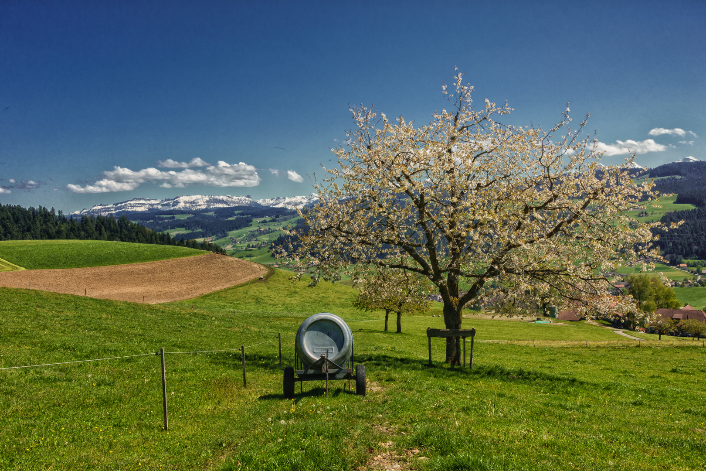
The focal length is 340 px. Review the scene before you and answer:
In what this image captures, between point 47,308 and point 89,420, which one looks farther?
point 47,308

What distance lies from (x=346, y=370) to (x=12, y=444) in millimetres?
8949

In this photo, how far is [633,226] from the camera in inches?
704

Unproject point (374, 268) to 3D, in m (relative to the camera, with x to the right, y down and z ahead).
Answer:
(1.28, 1.99, 20.80)

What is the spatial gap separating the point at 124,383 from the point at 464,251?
16350 millimetres

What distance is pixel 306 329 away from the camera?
1290 centimetres

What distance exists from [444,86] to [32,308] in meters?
35.7

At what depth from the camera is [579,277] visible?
56.6 feet

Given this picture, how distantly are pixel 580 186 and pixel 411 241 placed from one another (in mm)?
9158

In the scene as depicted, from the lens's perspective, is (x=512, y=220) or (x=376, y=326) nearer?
(x=512, y=220)

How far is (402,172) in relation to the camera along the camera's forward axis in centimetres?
1877

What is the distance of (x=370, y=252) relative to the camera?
20359mm

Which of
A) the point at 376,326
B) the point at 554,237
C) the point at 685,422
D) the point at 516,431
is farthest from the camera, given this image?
the point at 376,326

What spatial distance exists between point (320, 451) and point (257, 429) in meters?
2.74

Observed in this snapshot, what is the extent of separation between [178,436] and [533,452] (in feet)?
28.9

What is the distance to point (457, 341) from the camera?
20.5 meters

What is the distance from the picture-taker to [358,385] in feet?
42.1

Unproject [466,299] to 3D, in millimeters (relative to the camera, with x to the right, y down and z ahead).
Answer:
(6515, 3678, 19781)

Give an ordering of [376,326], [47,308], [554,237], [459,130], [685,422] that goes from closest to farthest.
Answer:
[685,422] < [554,237] < [459,130] < [47,308] < [376,326]

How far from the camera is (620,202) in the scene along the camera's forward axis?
17.1m

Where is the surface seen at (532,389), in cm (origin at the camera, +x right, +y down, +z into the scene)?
(795, 681, 1519)

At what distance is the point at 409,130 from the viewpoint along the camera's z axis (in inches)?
800

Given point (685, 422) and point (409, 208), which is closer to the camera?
point (685, 422)
